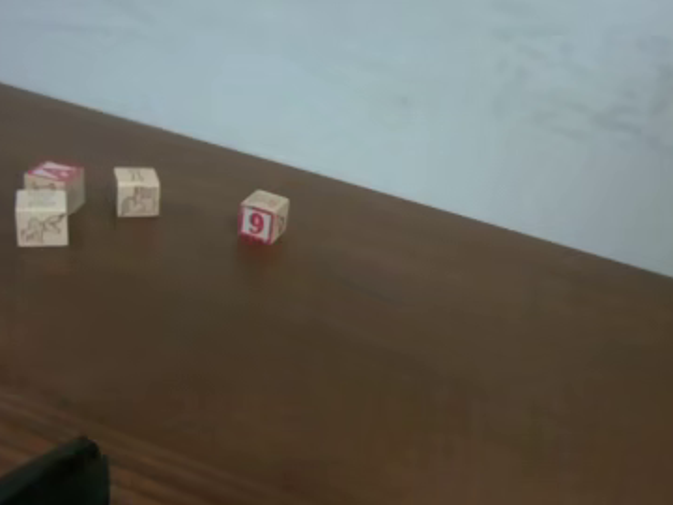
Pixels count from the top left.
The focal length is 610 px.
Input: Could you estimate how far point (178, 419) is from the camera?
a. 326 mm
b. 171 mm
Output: a.
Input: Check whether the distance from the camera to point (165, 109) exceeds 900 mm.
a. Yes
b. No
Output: b.
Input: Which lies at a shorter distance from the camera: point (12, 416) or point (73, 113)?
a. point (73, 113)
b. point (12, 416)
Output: b.
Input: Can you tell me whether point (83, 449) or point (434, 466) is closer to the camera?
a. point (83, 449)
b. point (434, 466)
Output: a.
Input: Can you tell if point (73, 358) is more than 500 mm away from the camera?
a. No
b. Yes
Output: a.
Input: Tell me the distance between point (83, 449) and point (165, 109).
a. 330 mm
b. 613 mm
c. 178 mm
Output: b.
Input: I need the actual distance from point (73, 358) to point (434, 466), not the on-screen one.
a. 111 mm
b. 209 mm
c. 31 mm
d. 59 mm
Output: b.
